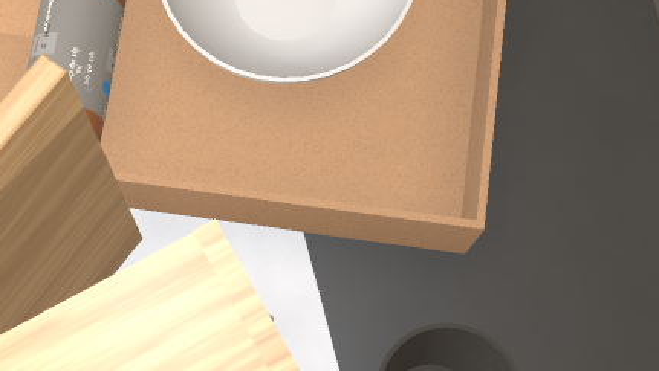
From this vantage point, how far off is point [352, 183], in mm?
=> About 842mm
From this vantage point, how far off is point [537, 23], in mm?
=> About 884mm
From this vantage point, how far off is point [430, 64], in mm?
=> About 868mm
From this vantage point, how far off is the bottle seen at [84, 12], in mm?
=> About 803mm
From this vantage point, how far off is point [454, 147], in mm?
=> About 853mm
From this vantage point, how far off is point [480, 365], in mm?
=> About 771mm
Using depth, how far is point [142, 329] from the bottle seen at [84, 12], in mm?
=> About 382mm
